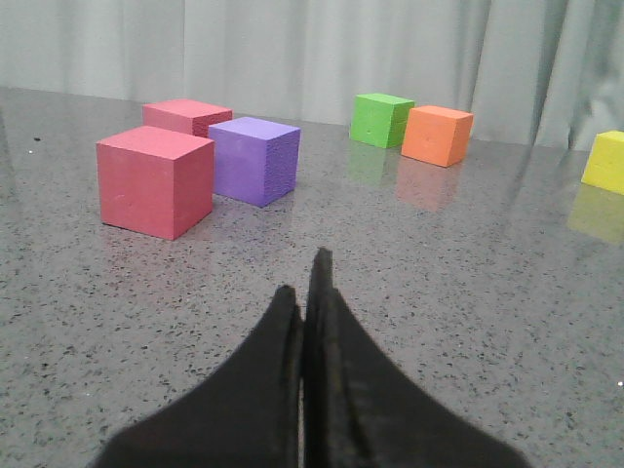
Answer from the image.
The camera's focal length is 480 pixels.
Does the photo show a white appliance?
No

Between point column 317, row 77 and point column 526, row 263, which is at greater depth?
point column 317, row 77

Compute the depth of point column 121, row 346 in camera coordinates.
Roughly 236 millimetres.

